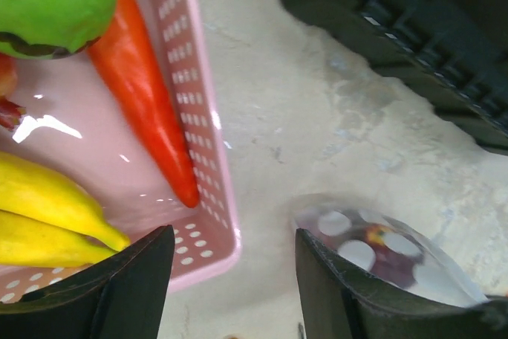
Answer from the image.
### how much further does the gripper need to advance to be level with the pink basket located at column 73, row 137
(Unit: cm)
10.2 centimetres.

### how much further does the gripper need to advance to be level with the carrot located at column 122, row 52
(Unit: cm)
11.5 centimetres.

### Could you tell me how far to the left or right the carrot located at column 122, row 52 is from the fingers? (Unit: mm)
74 millimetres left.

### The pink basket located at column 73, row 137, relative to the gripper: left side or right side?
Left.

